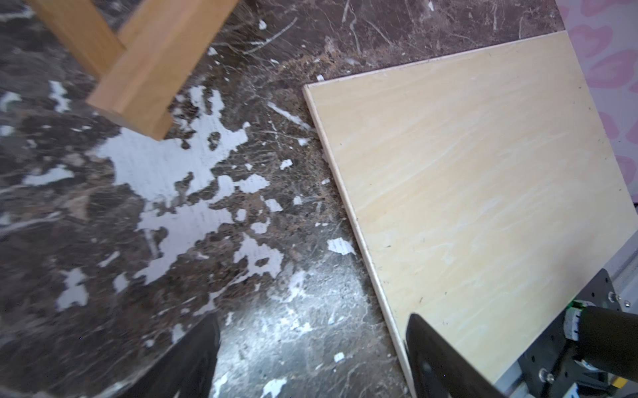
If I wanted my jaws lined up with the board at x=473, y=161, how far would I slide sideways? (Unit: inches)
7.4 right
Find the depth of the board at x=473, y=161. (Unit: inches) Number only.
10.3
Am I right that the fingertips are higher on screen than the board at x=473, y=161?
no
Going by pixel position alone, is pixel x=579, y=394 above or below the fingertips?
below
